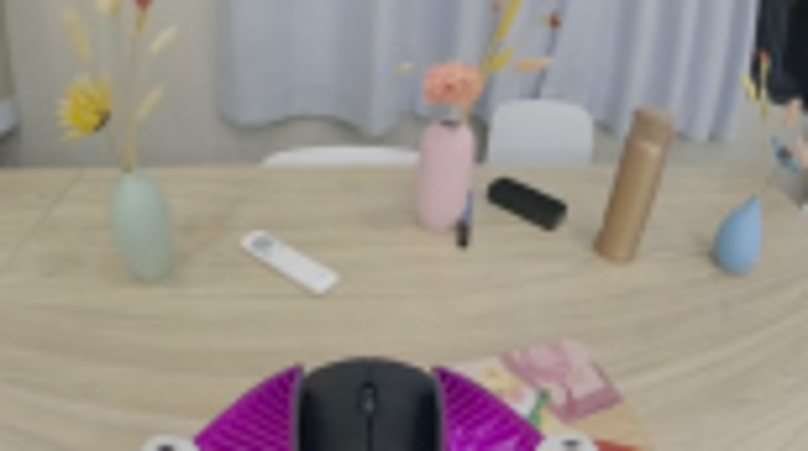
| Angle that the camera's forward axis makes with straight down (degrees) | 58 |
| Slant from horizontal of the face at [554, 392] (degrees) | 0 |
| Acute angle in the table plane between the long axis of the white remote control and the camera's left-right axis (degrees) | 35 |
